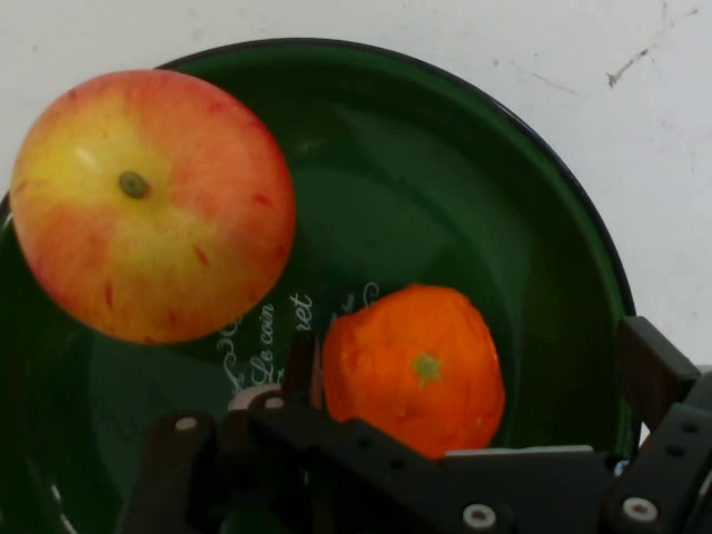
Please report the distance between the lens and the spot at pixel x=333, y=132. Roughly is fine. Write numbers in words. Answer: Ten inches
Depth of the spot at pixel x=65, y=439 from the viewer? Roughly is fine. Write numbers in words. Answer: Nine inches
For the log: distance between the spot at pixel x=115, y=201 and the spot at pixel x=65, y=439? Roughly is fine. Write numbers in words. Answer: Four inches
